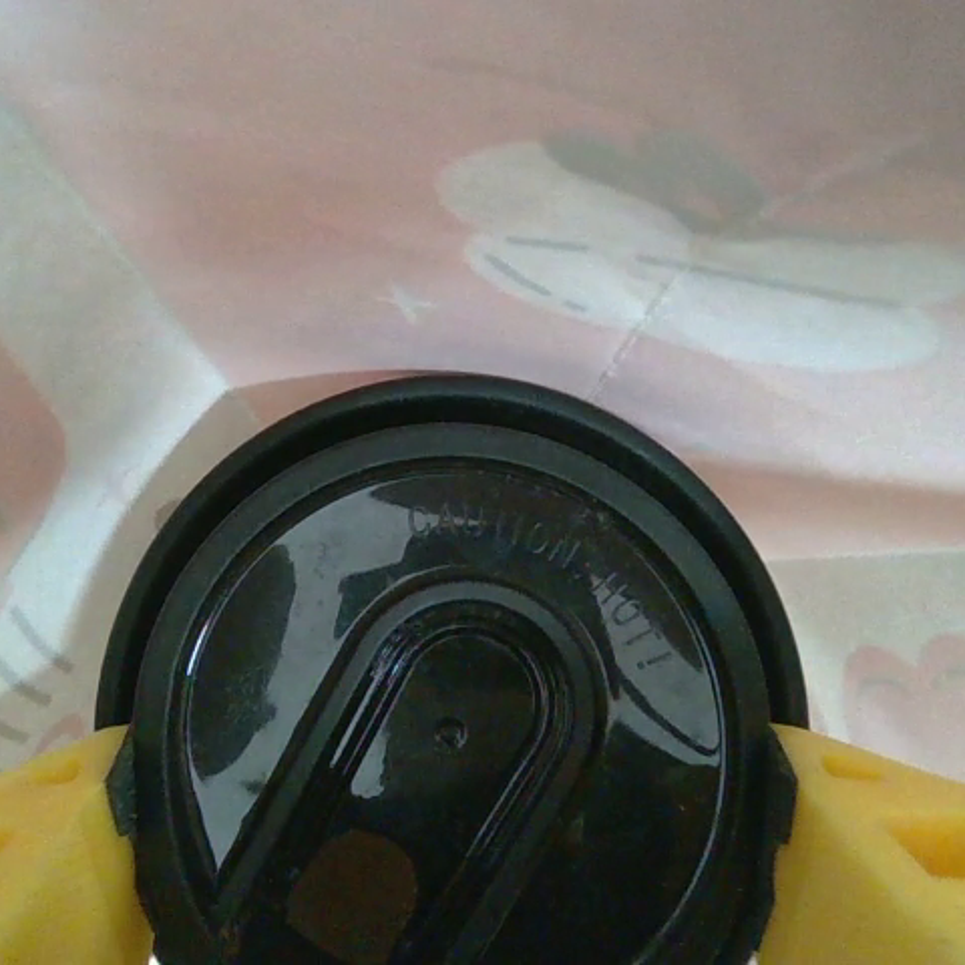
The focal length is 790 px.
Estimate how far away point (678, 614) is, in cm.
9.2
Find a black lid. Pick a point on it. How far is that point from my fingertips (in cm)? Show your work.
Where the fingertips would meet: at (452, 775), depth ≈ 9.4 cm
Black lid: at (453, 668), depth ≈ 9.0 cm
Forward = object depth − fingertip depth = 9.0 − 9.4 = -0.4 cm
Right of the fingertips ≈ 0.0 cm
Down from the fingertips ≈ -1.4 cm
Straight-line distance = √(forward² + right² + down²) = √((-0.4)² + 0.0² + (-1.4)²) = 1.5 cm
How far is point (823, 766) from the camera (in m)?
0.080
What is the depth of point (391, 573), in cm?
9.3
